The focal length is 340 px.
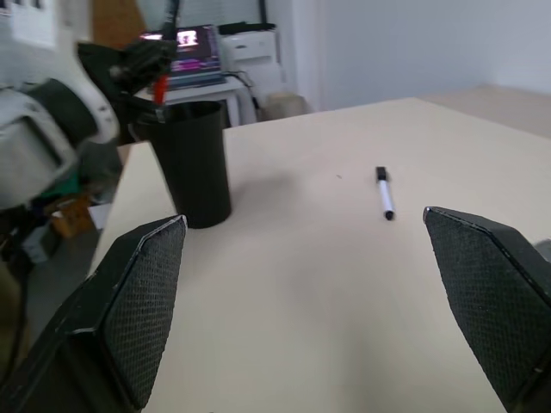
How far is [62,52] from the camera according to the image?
0.220 metres

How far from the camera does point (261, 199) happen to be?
394 millimetres

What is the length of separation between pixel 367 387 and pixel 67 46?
0.907ft

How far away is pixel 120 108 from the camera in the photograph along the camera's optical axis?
0.260 meters

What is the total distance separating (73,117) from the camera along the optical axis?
0.232 metres

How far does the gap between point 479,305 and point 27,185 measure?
0.252 m

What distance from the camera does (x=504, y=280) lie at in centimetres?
6.7

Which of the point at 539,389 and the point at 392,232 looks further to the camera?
the point at 392,232

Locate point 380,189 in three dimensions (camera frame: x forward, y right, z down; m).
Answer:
(0.369, 0.120, -0.016)

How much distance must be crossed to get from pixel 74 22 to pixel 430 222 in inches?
9.84

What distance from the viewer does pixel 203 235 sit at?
0.345m

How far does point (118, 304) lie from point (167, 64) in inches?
10.84

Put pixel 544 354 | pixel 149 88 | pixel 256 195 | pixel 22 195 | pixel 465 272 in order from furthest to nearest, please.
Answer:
1. pixel 256 195
2. pixel 149 88
3. pixel 22 195
4. pixel 465 272
5. pixel 544 354

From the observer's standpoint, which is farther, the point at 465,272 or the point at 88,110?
the point at 88,110

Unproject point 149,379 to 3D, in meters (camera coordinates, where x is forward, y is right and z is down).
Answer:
(0.072, -0.026, 0.037)

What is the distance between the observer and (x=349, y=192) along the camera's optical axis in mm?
382

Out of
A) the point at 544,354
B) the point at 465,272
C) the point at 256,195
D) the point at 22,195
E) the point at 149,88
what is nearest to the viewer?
the point at 544,354

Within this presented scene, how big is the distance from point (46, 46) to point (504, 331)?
281mm

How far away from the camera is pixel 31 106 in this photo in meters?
0.213

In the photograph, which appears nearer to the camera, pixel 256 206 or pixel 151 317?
pixel 151 317

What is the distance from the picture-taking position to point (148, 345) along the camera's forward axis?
71 mm

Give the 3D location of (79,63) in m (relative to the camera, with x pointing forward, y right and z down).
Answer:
(0.232, -0.131, -0.098)

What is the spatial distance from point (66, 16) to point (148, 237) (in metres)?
0.217
